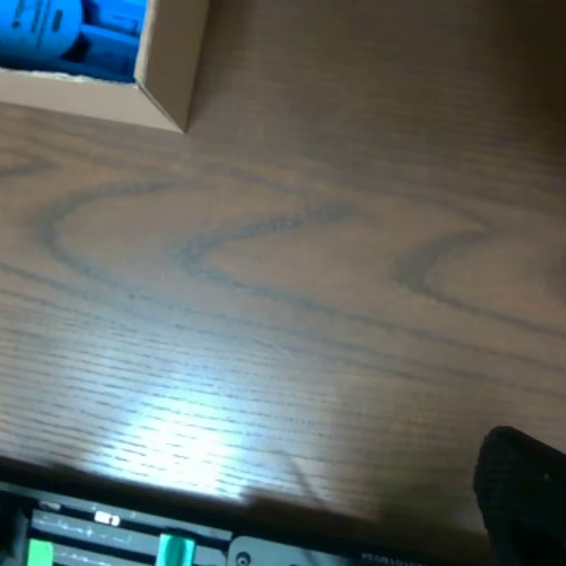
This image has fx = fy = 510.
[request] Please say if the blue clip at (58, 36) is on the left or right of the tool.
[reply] left
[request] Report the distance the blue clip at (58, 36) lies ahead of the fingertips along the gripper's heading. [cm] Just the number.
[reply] 25.4
